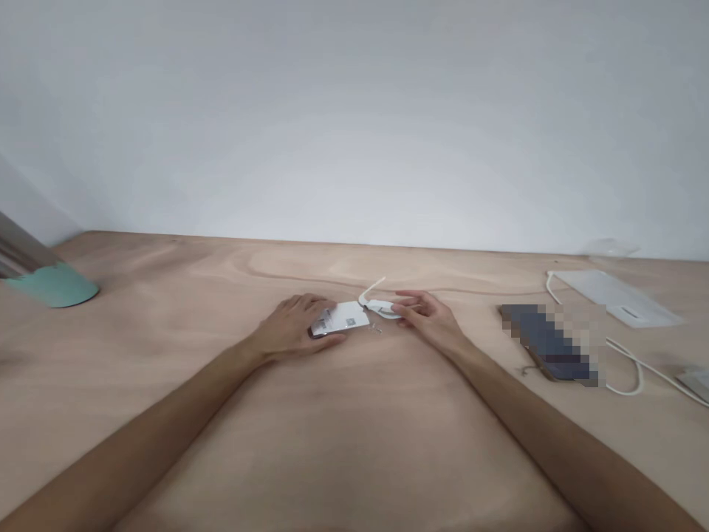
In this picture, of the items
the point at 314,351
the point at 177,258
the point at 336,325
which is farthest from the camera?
the point at 177,258

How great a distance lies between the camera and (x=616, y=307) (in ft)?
1.606

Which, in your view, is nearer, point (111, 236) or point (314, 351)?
point (314, 351)

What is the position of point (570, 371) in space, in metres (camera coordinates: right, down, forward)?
(0.315, 0.203, 0.343)

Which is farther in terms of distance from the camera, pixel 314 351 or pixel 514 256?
pixel 514 256

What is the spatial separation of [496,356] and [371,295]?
0.770ft

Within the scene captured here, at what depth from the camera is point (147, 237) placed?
1.827 feet

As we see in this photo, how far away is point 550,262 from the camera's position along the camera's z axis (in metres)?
0.627

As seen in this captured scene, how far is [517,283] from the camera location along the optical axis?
52.8 centimetres

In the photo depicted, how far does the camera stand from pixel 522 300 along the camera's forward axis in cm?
47.6

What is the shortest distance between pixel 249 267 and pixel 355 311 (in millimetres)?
264

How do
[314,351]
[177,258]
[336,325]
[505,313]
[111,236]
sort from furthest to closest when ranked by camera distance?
[111,236] → [177,258] → [505,313] → [336,325] → [314,351]

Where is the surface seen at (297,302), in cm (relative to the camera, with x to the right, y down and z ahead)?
(-8.9, 7.5, 35.5)

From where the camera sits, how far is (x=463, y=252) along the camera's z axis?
0.643 meters

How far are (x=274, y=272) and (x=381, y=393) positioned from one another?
334 millimetres

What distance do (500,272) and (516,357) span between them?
10.86 inches

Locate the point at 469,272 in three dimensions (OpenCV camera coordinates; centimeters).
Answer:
(26.9, 2.0, 54.9)

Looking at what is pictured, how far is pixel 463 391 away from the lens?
308 mm

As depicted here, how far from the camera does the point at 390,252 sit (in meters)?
0.599

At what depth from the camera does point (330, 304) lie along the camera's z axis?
15.62 inches

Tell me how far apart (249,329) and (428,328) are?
27.4 cm

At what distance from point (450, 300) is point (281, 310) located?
316 millimetres
